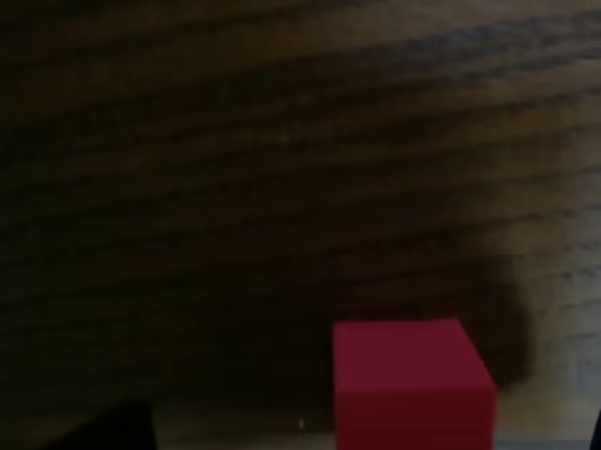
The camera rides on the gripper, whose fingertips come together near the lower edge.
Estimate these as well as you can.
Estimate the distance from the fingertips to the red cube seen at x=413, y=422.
About 15 mm
